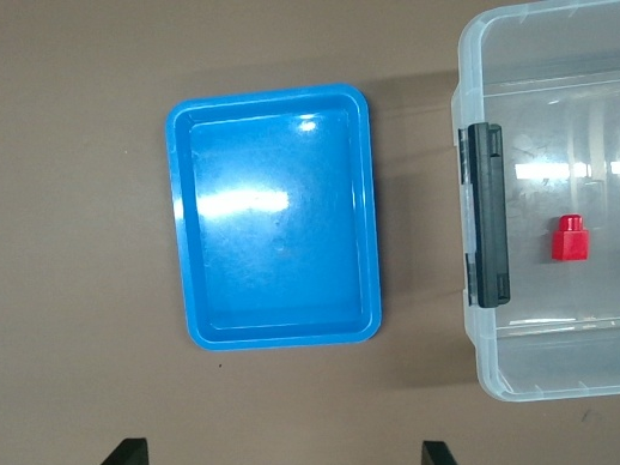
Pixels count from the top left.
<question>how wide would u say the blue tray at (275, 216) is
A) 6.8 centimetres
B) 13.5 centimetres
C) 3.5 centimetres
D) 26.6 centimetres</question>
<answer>D</answer>
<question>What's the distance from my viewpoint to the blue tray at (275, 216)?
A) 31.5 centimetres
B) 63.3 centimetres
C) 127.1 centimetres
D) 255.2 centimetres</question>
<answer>B</answer>
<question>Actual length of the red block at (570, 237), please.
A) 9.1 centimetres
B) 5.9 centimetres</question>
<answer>B</answer>
